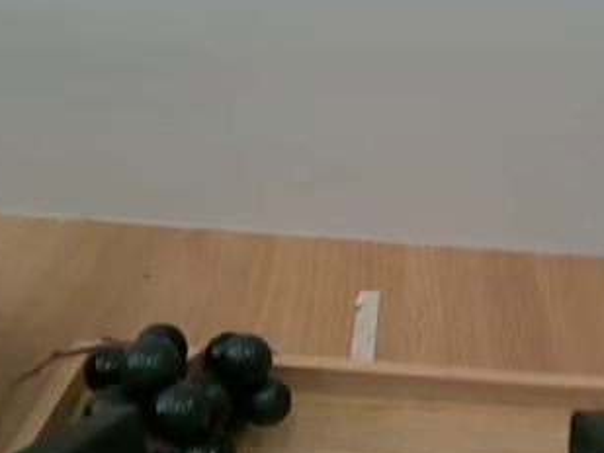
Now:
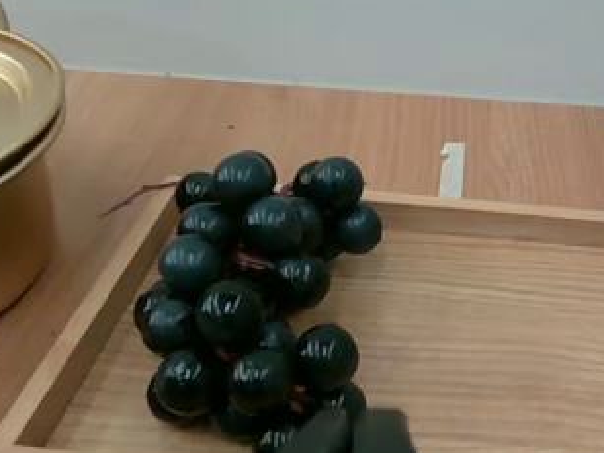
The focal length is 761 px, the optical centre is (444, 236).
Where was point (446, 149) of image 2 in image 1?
[361, 299]
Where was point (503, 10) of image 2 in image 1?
[416, 163]
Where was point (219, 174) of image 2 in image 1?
[129, 360]
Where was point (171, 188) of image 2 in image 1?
[81, 355]
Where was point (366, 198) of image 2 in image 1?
[277, 364]
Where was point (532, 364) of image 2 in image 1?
out of view
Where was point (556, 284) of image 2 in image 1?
[461, 447]
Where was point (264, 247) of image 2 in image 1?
[172, 432]
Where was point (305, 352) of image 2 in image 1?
out of view
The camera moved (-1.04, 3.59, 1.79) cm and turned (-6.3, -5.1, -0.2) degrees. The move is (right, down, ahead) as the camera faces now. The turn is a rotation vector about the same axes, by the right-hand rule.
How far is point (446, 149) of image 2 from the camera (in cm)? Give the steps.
Match in image 1: (361, 299)
Lens distortion: small
With the camera's turn undone = (361, 299) rotated by (6.3, 5.1, 0.2) degrees = (429, 215)
Parallax in y = 215 − 149 = 66 px
Pixels from centre = 215 − 236 = -21 px
Depth = (focal length × move down − pixels from centre × move ahead) / parallax = (761 × 3.59 − (-21) × 1.79) / 66 = (2731.99 − (-37.59)) / 66 = 2769.58 / 66 = 42.0 cm
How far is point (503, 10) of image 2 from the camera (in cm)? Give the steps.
Match in image 1: (416, 163)
Lens distortion: small
With the camera's turn undone = (416, 163) rotated by (6.3, 5.1, 0.2) degrees = (484, 77)
Parallax in y = 77 − 10 = 67 px
Pixels from centre = 77 − 236 = -159 px
Depth = (focal length × move down − pixels from centre × move ahead) / parallax = (761 × 3.59 − (-159) × 1.79) / 67 = (2731.99 − (-284.61)) / 67 = 3016.6 / 67 = 45.0 cm
